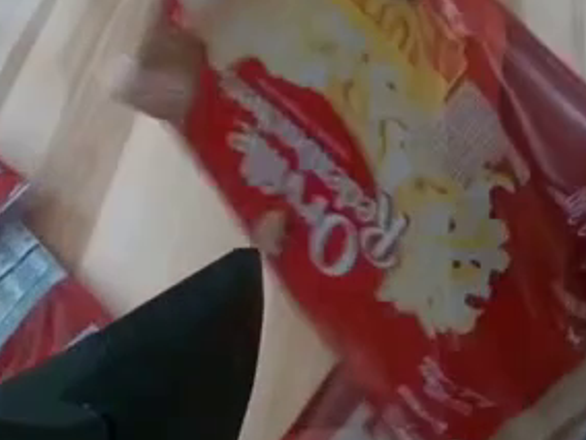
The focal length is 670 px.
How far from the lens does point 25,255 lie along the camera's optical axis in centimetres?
26.0

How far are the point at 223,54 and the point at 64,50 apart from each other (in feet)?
0.708

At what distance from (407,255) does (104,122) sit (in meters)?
0.202

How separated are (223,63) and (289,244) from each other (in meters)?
0.043

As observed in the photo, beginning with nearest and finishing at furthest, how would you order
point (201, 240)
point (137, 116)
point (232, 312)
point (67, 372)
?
1. point (67, 372)
2. point (232, 312)
3. point (201, 240)
4. point (137, 116)

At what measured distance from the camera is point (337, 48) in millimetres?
135

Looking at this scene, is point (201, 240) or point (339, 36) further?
point (201, 240)

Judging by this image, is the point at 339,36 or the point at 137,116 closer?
the point at 339,36

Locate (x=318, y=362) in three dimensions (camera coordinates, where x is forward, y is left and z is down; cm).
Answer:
(20.3, -0.8, 4.2)

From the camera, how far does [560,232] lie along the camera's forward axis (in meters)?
0.112

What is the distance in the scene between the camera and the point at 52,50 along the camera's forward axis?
342mm

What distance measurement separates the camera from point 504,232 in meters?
0.118

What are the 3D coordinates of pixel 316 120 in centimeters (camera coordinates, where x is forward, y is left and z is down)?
(13.9, -0.5, -2.1)

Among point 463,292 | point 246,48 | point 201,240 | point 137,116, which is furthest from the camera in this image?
point 137,116

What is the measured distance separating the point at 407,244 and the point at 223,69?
0.188 ft

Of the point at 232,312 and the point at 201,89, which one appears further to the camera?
the point at 201,89

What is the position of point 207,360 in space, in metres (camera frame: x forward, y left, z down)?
(0.083, 0.010, 0.017)

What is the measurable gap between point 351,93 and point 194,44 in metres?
0.041

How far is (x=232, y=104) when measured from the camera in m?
0.150

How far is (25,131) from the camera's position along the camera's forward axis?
0.321 meters

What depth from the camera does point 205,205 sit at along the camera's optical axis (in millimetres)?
251

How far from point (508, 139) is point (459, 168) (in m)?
0.011

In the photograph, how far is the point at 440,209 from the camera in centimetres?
12.5
